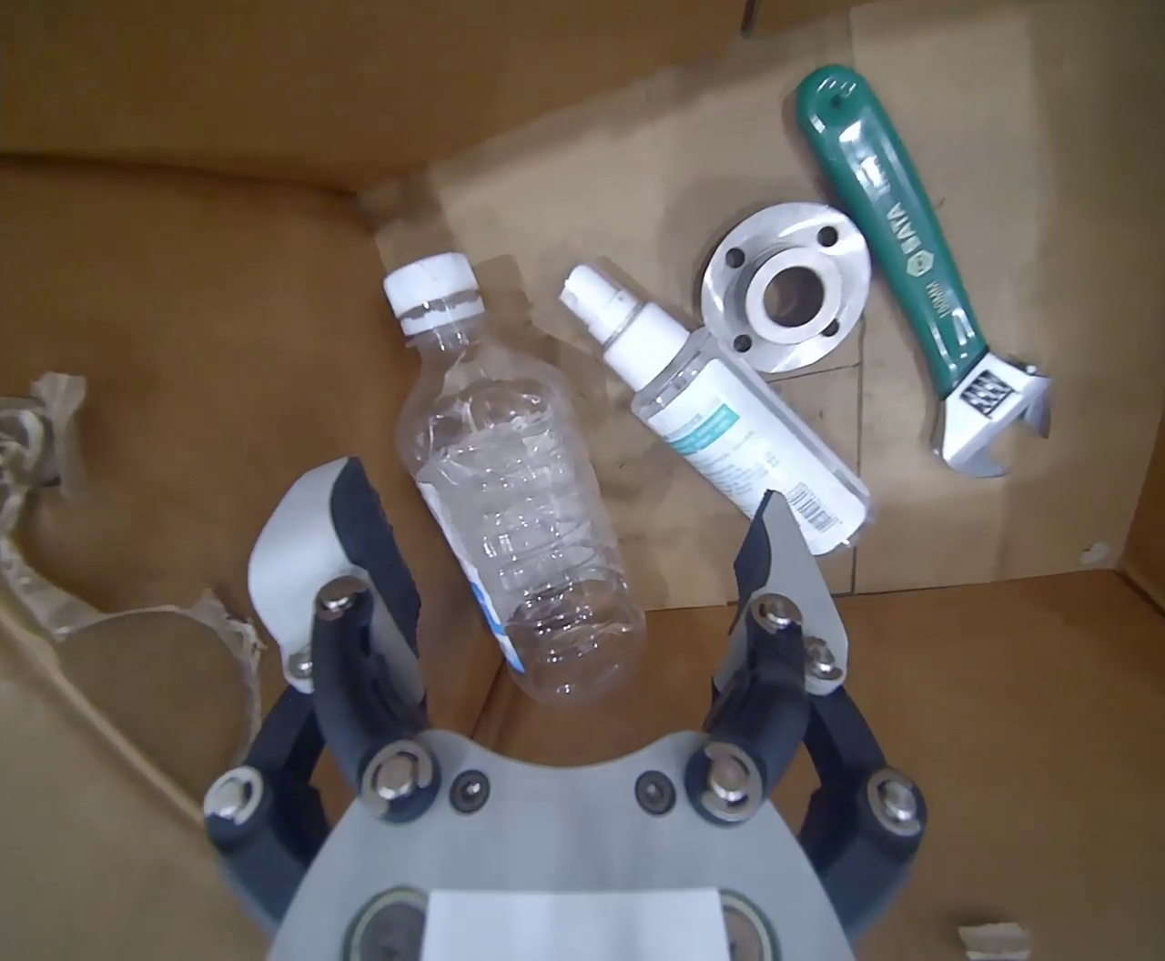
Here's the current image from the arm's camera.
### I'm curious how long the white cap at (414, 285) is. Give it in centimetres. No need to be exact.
around 3 centimetres

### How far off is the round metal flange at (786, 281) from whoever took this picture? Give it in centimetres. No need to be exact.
around 15 centimetres

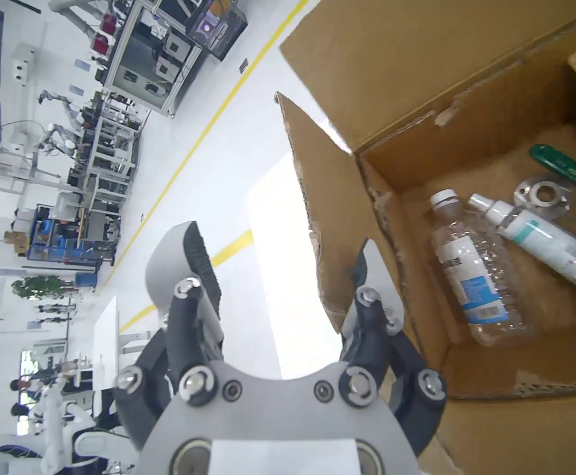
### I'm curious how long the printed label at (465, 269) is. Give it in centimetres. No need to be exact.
around 9 centimetres

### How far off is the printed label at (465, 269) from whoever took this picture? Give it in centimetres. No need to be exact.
around 23 centimetres

